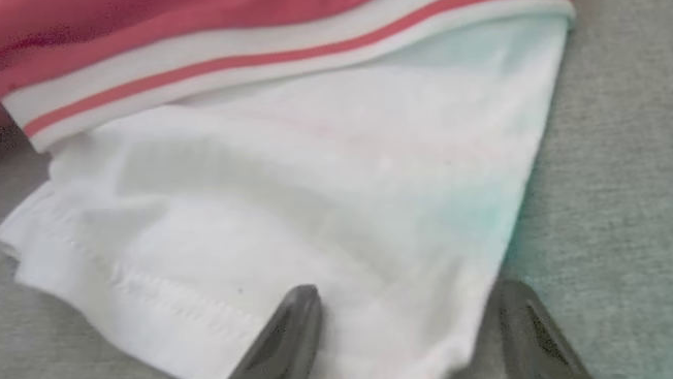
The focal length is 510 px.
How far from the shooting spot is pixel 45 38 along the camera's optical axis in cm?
15.7

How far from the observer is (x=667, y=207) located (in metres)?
0.091

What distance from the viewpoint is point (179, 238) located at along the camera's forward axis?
0.125 meters

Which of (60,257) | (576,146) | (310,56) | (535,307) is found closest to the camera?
(535,307)

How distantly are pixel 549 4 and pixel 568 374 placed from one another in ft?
0.316

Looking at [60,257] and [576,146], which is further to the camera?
[60,257]

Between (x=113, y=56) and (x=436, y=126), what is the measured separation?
91 mm

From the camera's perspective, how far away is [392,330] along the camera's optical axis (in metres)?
0.094

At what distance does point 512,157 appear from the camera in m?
0.109

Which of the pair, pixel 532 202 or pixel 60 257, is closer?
pixel 532 202

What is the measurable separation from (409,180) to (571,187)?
34 millimetres

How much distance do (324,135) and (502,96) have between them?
44 mm

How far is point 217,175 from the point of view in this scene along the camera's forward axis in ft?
0.428

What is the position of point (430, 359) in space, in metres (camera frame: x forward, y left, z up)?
(0.087, -0.017, -0.030)

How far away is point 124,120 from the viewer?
146 mm

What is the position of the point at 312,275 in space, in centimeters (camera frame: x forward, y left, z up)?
(10.8, 0.5, -1.8)

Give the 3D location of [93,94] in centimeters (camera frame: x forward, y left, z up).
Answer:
(15.1, 6.5, 2.5)

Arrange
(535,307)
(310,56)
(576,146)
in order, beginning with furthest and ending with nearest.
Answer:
(310,56) → (576,146) → (535,307)

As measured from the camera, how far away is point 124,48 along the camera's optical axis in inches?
6.01

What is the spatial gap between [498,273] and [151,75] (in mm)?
108

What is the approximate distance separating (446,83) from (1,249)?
12.8 centimetres

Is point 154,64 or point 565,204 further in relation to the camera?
point 154,64

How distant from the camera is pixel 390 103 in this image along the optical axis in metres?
0.133
